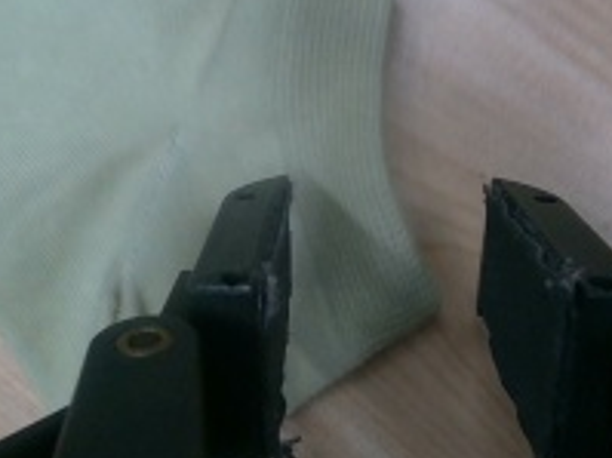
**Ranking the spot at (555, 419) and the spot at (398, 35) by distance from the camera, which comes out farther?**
The spot at (398, 35)

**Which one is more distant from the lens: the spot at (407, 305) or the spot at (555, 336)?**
The spot at (407, 305)

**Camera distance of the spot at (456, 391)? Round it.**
0.11 m

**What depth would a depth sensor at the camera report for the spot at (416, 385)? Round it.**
0.11 m

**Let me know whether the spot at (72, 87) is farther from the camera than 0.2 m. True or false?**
False

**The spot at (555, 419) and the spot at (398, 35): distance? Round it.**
0.07 m

